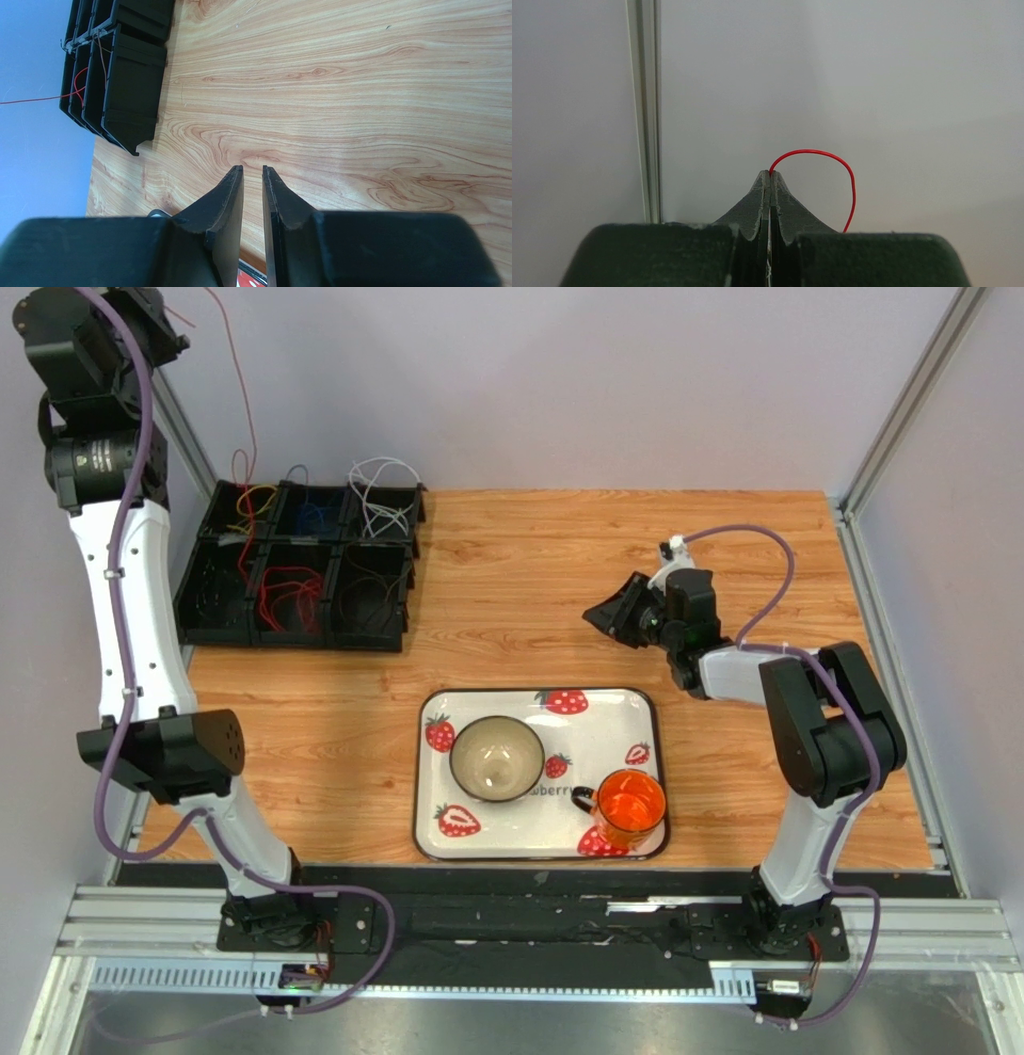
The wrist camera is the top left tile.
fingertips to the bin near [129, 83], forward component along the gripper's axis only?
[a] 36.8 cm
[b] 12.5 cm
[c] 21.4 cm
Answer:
c
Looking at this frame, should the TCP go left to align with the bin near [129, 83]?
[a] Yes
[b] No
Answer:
a
